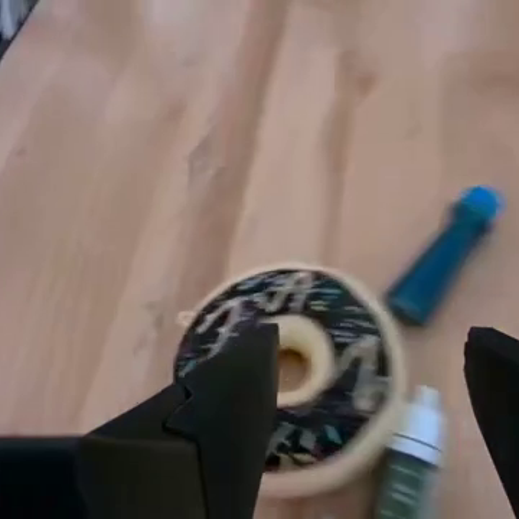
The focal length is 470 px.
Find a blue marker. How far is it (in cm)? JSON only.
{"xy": [417, 293], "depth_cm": 17.0}
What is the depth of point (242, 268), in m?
0.200
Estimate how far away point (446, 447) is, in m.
0.160
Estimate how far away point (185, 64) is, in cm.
26.6
